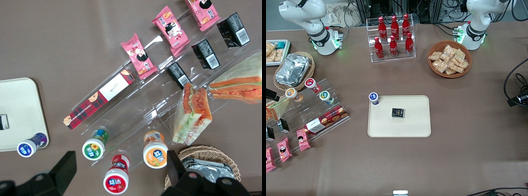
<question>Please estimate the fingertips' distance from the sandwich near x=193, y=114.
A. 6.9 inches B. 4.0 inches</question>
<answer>A. 6.9 inches</answer>
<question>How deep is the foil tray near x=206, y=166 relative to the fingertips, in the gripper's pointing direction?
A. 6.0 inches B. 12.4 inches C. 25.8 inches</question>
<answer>B. 12.4 inches</answer>
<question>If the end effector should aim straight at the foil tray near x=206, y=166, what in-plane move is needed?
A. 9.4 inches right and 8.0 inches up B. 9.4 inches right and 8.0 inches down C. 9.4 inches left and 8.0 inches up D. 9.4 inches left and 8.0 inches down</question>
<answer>B. 9.4 inches right and 8.0 inches down</answer>
